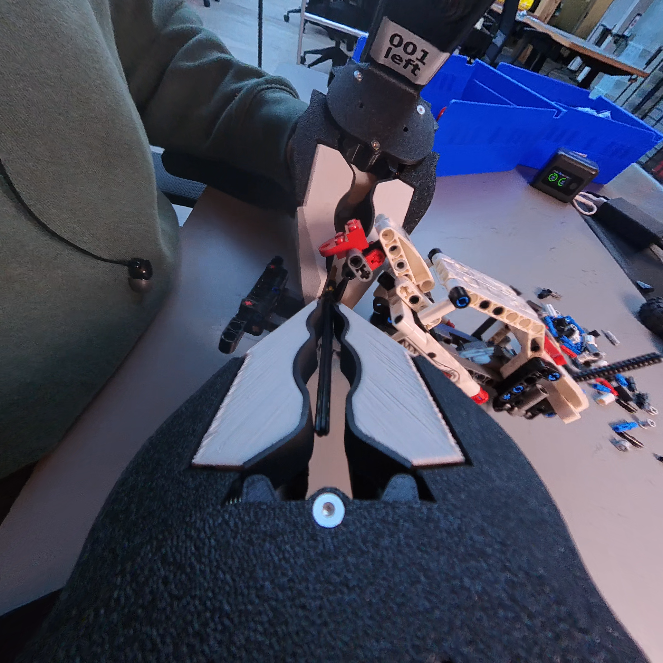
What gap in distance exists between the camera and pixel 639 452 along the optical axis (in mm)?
233

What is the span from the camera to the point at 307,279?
0.157 m

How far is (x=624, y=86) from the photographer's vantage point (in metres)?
3.952

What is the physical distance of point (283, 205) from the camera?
0.981 ft

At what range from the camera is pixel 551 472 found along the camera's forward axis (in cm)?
20.6

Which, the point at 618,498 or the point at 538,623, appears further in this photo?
the point at 618,498

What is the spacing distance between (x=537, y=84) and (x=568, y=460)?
0.791m

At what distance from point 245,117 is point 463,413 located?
294 mm

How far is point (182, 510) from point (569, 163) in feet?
2.184

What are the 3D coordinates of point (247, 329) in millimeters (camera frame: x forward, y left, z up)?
(147, 44, 1)

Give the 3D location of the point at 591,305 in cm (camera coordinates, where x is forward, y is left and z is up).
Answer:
(34.0, -31.8, 3.2)

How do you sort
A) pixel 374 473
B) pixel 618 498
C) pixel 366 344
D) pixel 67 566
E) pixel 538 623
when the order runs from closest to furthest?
1. pixel 538 623
2. pixel 374 473
3. pixel 366 344
4. pixel 67 566
5. pixel 618 498

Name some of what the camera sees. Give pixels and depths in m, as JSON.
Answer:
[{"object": "thin black axle", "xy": [324, 366], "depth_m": 0.113}, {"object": "black beam", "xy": [256, 305], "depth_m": 0.146}, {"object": "grey connector", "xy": [357, 267], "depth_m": 0.131}]

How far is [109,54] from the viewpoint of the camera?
0.175 m

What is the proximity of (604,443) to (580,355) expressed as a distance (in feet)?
0.286

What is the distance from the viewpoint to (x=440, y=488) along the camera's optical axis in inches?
2.33

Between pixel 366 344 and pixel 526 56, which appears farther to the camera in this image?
pixel 526 56

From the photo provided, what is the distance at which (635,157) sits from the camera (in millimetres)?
559
